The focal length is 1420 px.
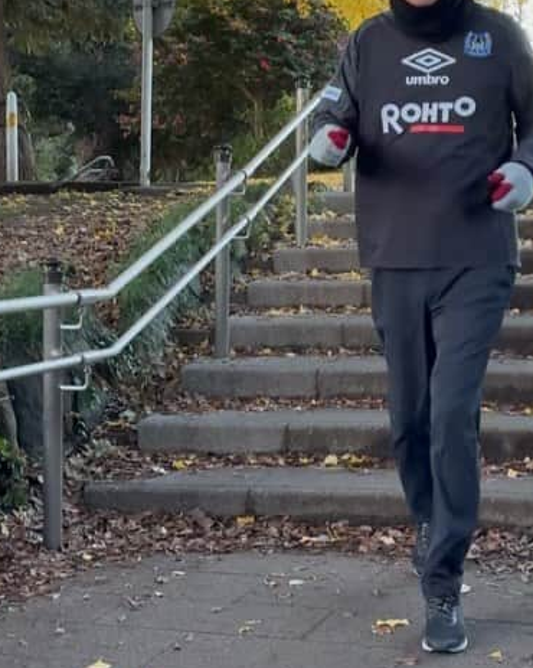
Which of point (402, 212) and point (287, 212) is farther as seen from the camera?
point (287, 212)

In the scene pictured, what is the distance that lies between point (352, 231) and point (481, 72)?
4.37 metres

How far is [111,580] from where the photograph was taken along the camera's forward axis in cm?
475

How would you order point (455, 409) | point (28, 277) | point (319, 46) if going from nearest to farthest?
point (455, 409)
point (28, 277)
point (319, 46)

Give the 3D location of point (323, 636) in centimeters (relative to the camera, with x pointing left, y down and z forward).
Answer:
(-16, 86, 410)

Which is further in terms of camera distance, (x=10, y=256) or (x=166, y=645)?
(x=10, y=256)

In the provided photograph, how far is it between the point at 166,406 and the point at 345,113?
104 inches

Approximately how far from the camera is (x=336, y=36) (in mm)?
20928

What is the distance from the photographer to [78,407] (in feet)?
19.8

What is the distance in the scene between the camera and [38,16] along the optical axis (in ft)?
73.1

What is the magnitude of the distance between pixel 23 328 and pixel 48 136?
75.4 feet

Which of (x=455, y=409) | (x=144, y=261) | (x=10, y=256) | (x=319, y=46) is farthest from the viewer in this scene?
(x=319, y=46)

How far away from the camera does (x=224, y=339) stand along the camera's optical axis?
6.81 m

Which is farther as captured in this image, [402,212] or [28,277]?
[28,277]

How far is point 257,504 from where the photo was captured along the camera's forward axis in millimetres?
5328

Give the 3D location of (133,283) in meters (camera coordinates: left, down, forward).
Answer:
(0.62, -0.24, 6.70)

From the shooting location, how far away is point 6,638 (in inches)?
165

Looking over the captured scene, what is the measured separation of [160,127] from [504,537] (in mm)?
16890

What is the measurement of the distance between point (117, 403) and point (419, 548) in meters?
2.43

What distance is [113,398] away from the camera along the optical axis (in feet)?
20.9

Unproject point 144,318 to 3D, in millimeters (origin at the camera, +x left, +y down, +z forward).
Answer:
(463, -62, 5474)

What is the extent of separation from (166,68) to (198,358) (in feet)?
48.2

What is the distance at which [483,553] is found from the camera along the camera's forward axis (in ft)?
15.9
